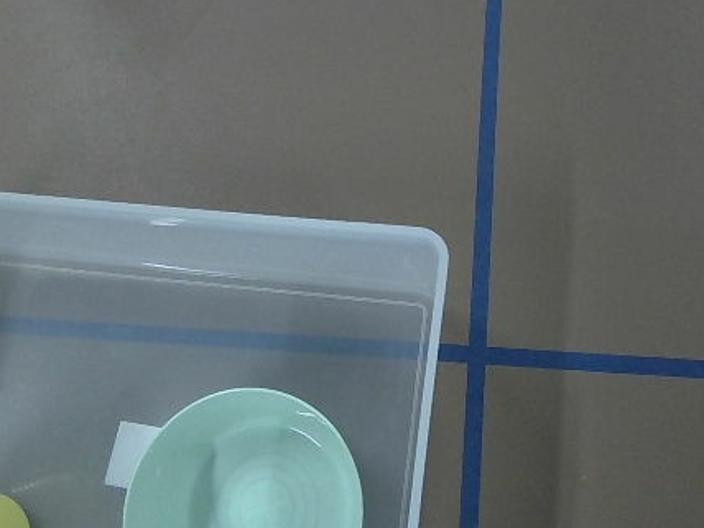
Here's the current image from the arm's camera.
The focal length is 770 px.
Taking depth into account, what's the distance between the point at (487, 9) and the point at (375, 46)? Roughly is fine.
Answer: 8 centimeters
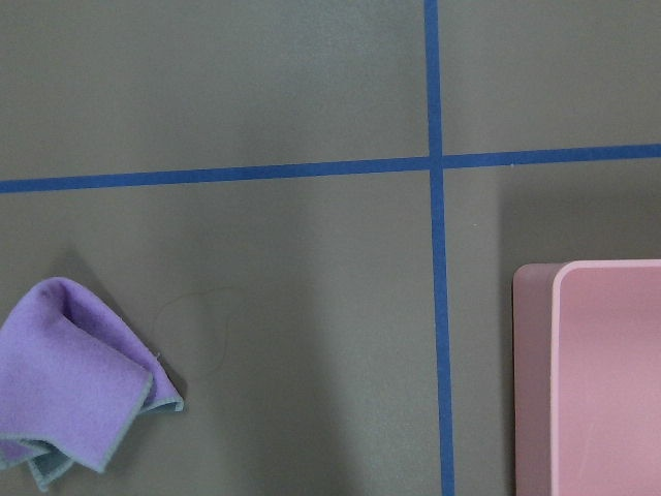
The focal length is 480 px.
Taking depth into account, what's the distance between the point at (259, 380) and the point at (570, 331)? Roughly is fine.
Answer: 24 centimeters
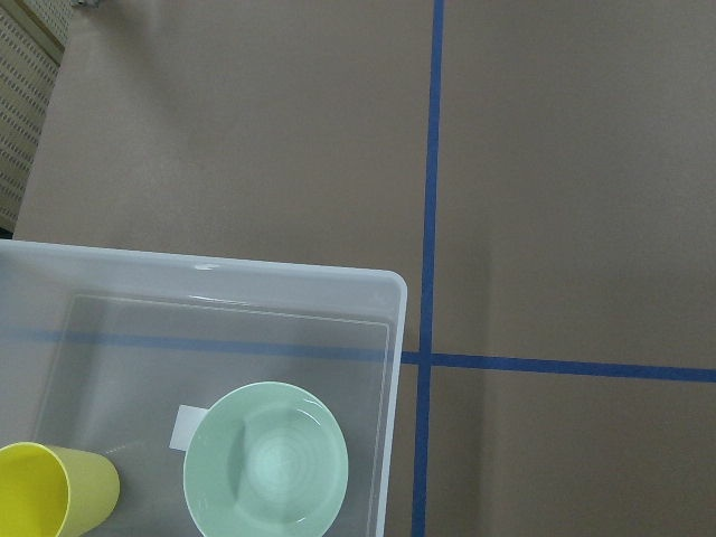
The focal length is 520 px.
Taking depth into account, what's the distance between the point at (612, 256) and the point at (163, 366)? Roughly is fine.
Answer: 38 centimeters
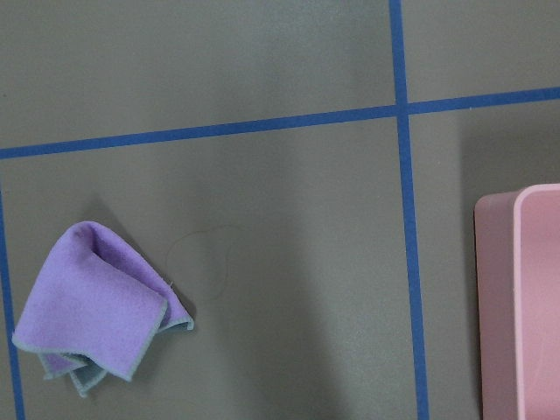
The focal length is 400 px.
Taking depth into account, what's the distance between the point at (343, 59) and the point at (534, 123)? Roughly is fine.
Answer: 17 centimeters
